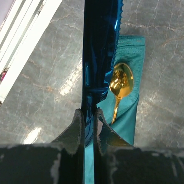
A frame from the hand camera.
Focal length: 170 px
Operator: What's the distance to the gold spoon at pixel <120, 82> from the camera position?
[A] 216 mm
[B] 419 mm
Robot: A
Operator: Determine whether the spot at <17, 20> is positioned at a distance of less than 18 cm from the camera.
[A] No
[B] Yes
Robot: A
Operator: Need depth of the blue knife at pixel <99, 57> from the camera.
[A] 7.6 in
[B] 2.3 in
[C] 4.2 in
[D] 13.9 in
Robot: C
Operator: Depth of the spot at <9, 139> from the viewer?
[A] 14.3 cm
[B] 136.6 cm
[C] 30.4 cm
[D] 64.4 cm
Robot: C
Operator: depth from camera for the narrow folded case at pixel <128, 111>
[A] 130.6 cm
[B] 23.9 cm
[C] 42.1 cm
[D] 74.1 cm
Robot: B
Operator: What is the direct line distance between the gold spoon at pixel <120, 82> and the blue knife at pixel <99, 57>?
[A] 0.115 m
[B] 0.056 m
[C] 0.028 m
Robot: A
